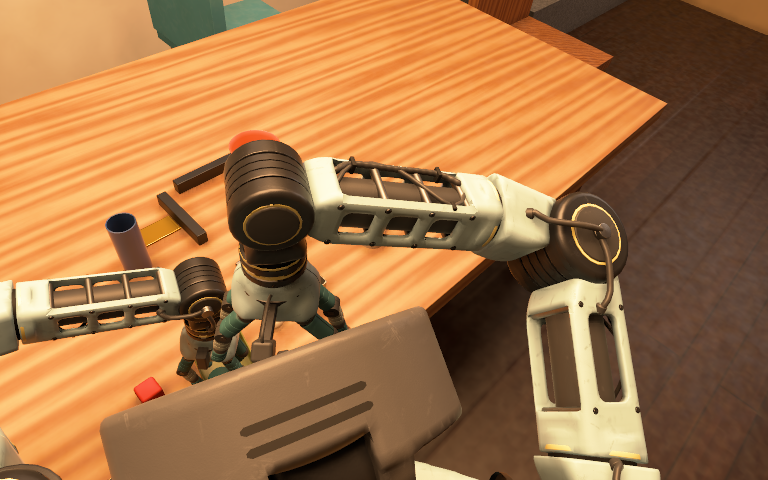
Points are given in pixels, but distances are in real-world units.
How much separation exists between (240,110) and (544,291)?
1.13 m

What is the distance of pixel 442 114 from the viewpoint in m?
1.50

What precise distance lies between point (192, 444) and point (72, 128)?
53.71 inches

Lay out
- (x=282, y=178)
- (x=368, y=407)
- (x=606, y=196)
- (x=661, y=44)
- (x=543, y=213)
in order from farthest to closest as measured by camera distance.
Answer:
(x=661, y=44) → (x=606, y=196) → (x=543, y=213) → (x=282, y=178) → (x=368, y=407)

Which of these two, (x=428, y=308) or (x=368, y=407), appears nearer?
(x=368, y=407)

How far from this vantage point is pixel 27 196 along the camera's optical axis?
1.14 metres

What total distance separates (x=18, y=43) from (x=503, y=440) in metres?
2.43

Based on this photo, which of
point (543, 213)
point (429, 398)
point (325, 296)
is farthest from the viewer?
point (325, 296)

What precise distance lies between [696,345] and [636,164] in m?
1.06

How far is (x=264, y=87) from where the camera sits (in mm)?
1502

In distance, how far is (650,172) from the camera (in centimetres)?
264.7

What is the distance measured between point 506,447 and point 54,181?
1445 mm

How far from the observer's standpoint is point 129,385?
2.905 feet

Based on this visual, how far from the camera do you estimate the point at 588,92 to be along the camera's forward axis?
5.444ft

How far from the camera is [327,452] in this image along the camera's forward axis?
0.20 m

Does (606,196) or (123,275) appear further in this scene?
(606,196)

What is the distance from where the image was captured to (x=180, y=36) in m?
2.02

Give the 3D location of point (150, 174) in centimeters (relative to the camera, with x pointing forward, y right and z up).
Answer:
(122.3, -54.5, 15.3)

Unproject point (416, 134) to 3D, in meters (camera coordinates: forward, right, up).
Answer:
(1.426, 0.088, 0.287)

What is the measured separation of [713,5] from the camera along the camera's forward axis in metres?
4.03

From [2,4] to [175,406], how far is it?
2527 millimetres

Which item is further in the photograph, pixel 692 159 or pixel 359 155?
pixel 692 159

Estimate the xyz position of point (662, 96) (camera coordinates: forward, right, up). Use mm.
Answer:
(3154, 1674, 863)
